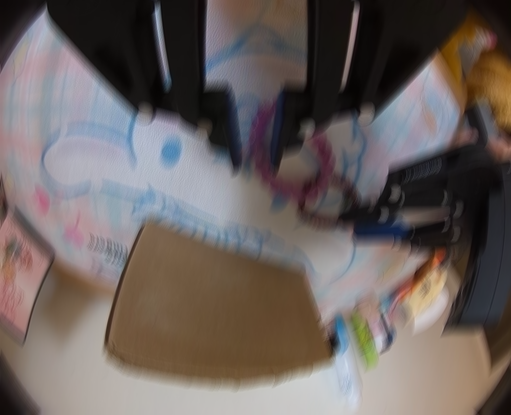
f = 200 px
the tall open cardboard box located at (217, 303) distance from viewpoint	13 cm
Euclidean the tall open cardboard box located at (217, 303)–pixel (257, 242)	7 cm
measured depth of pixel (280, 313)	15 cm
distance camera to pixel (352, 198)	16 cm
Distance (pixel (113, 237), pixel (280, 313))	18 cm
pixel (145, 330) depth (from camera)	8 cm
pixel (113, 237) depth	16 cm
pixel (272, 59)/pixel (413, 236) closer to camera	Pixel (272, 59)
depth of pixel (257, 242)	18 cm
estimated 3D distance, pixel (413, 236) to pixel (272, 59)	18 cm
